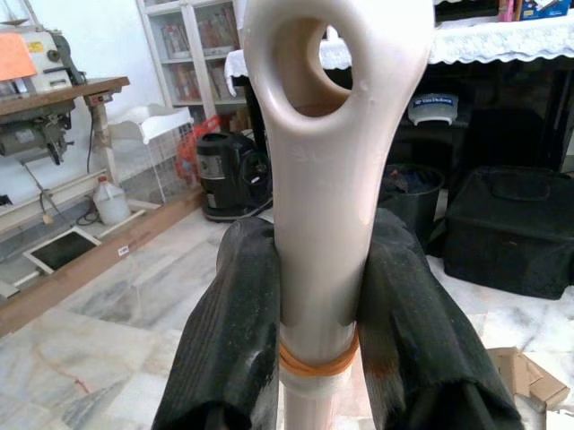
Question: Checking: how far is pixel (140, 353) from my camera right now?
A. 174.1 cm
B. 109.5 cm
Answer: B

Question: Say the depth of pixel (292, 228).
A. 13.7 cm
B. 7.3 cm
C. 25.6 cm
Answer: B

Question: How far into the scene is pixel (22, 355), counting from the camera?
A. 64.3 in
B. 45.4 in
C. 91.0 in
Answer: B

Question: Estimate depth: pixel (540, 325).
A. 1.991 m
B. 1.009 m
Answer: B

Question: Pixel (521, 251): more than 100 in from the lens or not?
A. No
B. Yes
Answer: A

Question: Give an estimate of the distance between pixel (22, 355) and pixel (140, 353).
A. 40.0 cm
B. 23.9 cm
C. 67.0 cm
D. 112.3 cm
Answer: A

